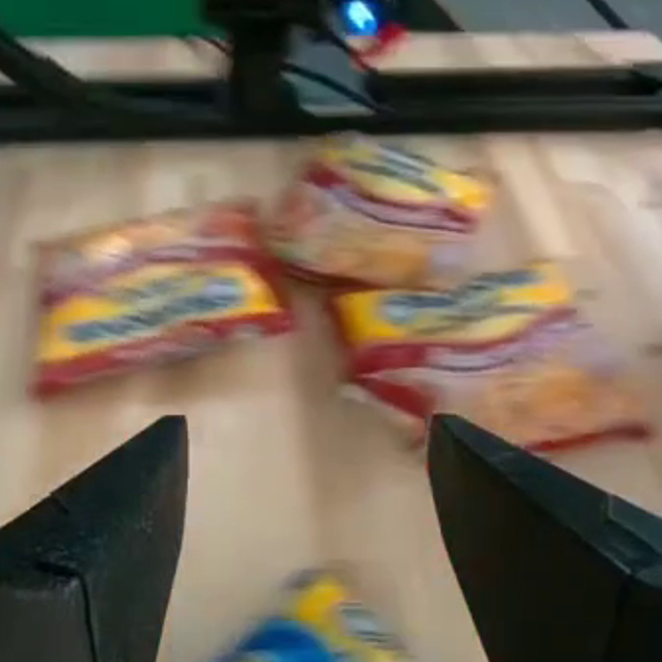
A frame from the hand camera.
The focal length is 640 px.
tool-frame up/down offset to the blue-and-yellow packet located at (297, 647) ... 120 millimetres down
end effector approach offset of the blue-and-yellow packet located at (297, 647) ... 76 millimetres
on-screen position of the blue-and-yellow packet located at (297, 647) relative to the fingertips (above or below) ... below
